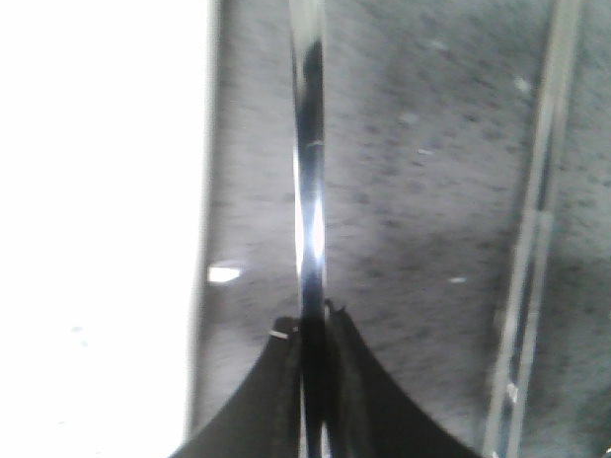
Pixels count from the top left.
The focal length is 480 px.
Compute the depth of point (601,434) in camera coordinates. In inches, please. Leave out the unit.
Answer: 6.6
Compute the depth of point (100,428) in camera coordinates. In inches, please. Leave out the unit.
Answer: 6.8
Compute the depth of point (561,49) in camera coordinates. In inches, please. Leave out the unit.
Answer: 6.2
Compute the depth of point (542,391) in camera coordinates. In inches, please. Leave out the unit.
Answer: 6.5
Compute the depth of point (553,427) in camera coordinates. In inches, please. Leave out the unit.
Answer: 6.6
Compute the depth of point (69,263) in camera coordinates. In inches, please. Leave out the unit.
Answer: 6.6
